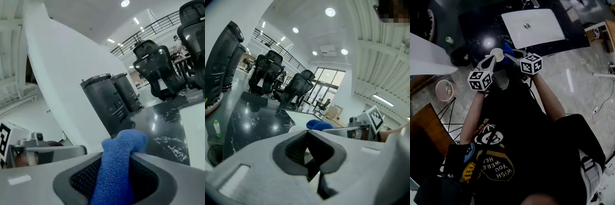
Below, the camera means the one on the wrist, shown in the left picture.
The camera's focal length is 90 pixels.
Input: The spot at (51, 103) from the spot at (53, 158), distance? Report lengths in mm.
Output: 715 mm.
Input: The spot at (51, 103) vs the spot at (53, 158): is the first one farther from the camera? Answer yes or no.
Output: Yes.
Input: From this vantage point, how far off is the spot at (164, 106)? Report lengths in mm.
Output: 340 mm.
Input: Based on this photo, what's the distance between the spot at (167, 45) and the spot at (64, 87)? Report lengths in mm.
Output: 5948 mm.
